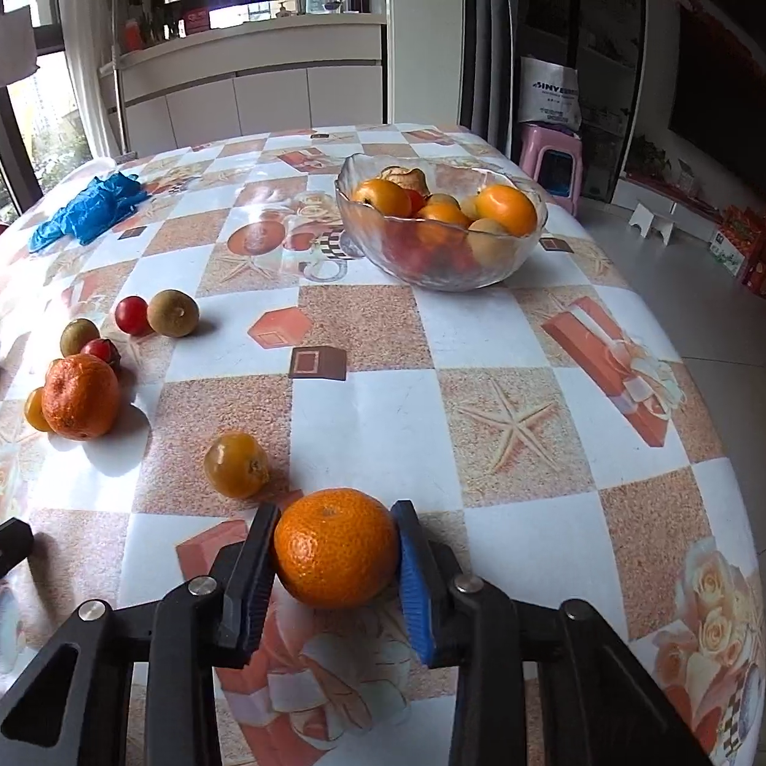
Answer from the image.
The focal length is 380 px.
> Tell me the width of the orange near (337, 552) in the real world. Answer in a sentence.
I'd estimate 3.4 cm.
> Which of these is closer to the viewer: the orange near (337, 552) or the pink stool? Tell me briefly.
the orange
